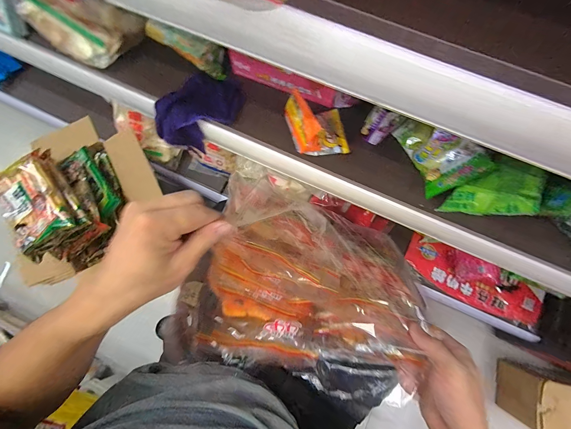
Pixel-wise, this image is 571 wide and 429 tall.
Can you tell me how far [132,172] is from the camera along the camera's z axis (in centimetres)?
68.1

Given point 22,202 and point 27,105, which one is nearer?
point 22,202

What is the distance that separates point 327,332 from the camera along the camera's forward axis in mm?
337

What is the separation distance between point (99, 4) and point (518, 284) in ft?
3.609

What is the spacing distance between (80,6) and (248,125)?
0.316 meters

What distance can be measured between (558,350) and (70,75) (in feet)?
5.597

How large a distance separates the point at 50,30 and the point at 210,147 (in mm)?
334

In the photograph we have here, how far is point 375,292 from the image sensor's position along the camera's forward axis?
0.343 m

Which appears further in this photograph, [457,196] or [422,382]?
[457,196]

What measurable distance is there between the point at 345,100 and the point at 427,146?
0.508 feet

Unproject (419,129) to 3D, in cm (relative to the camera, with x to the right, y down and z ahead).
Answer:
(21.5, -13.6, 41.8)

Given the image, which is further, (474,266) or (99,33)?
(474,266)

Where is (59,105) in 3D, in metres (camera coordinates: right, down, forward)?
(-0.885, -0.425, 1.024)

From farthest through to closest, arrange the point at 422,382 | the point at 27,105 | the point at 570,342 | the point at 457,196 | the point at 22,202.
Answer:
the point at 27,105 → the point at 570,342 → the point at 22,202 → the point at 457,196 → the point at 422,382

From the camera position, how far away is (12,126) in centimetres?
95.4

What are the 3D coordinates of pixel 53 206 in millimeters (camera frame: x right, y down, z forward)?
(-448, -16, 504)

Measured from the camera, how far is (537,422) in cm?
66.3

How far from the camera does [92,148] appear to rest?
640 millimetres

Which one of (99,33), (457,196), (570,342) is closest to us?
(457,196)

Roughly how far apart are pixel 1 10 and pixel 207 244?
0.600 m

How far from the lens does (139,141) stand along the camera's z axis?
67.3 cm

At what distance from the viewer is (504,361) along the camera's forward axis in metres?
0.767

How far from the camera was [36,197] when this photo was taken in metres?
0.509
